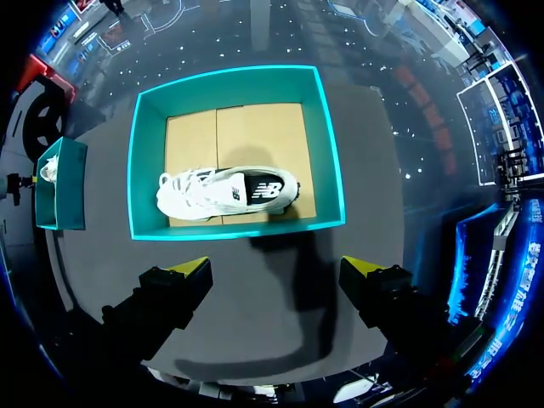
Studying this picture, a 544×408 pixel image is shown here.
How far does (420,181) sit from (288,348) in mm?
647

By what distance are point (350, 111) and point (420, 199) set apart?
35.0 centimetres

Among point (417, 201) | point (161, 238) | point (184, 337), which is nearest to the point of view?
point (161, 238)

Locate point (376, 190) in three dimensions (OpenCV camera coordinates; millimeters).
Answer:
(263, -14, 423)

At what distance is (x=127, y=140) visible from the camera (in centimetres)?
38.0

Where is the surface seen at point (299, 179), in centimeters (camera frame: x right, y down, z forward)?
(5.3, -3.7, 40.4)

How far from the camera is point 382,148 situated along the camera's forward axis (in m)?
0.432

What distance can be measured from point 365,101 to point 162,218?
24.86 inches

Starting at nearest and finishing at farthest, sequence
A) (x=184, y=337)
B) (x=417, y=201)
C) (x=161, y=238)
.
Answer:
(x=161, y=238)
(x=184, y=337)
(x=417, y=201)

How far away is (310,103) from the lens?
0.338m

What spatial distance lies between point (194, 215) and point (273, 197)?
15.7 cm

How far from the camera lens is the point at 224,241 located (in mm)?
388

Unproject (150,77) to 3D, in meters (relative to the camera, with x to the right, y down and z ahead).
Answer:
(-0.418, -0.396, 0.394)

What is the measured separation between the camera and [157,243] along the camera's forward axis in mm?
375

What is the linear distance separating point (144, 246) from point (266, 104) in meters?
0.486

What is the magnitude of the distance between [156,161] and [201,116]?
0.514 feet

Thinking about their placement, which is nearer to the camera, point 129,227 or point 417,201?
point 129,227

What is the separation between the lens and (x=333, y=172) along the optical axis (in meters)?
0.282

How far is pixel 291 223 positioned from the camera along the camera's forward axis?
31.8cm

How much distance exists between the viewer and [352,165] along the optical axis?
421 mm

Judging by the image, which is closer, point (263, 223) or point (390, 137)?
point (263, 223)

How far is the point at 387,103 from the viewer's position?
17.56 inches
